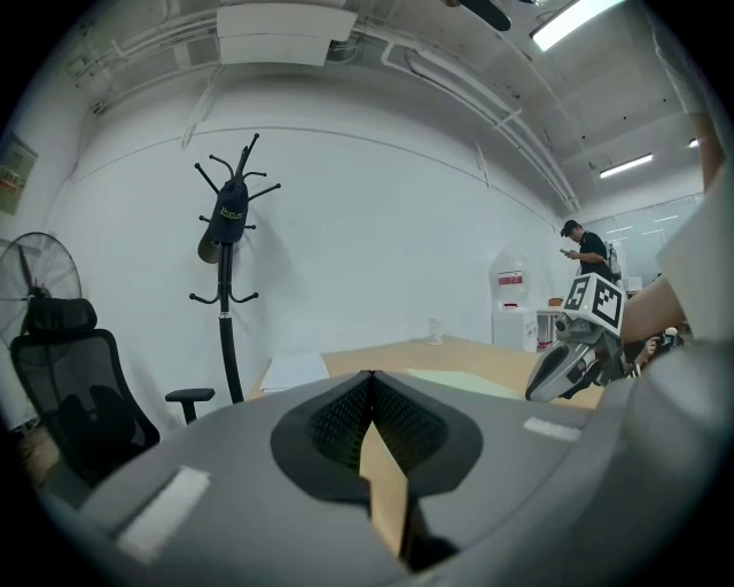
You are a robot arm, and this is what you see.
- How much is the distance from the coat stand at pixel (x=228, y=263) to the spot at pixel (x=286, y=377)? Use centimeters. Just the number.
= 46.4
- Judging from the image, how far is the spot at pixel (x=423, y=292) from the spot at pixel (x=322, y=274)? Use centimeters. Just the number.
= 59.6
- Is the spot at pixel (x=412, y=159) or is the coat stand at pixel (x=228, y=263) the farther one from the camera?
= spot at pixel (x=412, y=159)
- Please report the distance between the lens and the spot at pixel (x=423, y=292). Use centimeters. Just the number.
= 102.0
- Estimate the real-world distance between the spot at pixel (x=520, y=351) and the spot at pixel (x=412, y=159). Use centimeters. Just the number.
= 136.3
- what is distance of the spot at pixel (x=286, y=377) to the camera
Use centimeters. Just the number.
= 49.2
